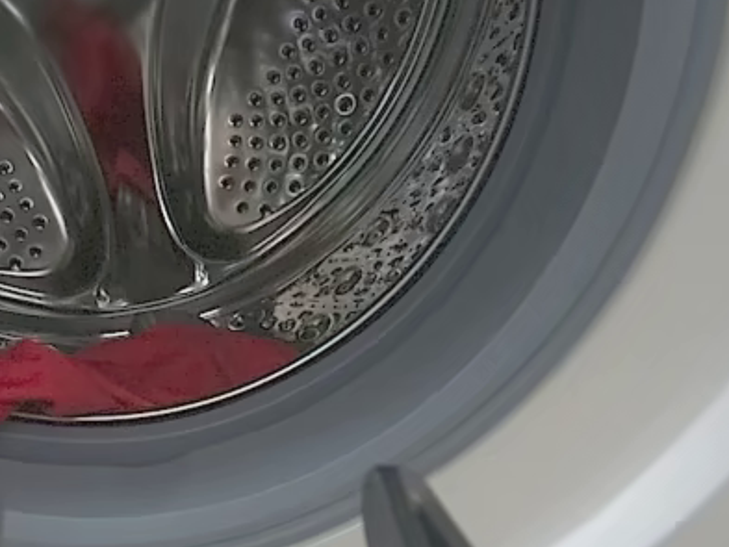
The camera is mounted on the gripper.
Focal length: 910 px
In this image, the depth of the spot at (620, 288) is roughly 11.4 inches.
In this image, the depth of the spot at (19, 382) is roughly 12.3 inches.
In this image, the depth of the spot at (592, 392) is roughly 12.0 inches.
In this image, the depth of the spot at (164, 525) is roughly 11.2 inches.
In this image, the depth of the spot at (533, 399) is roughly 11.9 inches.
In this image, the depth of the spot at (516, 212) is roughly 11.4 inches.
